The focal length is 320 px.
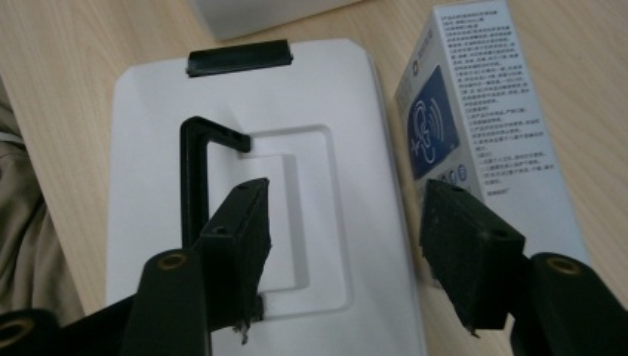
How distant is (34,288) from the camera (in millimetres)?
282

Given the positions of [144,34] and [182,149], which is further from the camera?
[144,34]

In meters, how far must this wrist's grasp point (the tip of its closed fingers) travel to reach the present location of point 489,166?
0.067

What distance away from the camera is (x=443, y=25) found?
14.7cm

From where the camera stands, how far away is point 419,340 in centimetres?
17.6

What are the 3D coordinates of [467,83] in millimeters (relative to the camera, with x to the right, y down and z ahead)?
(67, -41, 140)

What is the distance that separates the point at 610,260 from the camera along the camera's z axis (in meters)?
0.206

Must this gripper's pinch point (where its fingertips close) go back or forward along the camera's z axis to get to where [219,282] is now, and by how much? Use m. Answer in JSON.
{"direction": "back", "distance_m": 0.039}

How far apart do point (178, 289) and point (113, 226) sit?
0.165 metres

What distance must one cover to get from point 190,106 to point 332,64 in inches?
3.77

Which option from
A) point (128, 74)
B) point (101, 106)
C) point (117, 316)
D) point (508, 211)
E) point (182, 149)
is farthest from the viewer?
point (101, 106)

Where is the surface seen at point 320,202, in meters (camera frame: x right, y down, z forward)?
(0.004, 0.015, 0.196)

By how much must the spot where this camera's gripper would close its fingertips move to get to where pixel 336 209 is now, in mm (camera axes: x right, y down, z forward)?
(5, 13, 82)

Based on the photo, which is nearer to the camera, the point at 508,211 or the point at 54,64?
the point at 508,211

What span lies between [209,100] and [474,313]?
0.615 feet

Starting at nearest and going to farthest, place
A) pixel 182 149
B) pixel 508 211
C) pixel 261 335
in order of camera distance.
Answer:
pixel 508 211, pixel 182 149, pixel 261 335

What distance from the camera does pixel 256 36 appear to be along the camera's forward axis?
24.8cm

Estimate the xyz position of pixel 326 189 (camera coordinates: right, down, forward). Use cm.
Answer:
(0.8, 0.7, 19.8)

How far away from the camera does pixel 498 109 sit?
137 millimetres

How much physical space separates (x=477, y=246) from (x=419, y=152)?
0.130 meters

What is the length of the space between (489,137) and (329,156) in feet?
0.304

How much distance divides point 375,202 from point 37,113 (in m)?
0.257

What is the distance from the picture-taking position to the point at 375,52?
0.244 m

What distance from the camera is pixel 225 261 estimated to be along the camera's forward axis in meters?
0.072

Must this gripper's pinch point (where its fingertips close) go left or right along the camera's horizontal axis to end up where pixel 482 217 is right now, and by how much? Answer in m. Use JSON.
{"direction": "right", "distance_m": 0.031}

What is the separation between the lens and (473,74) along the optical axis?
0.463 feet

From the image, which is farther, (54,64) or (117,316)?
(54,64)
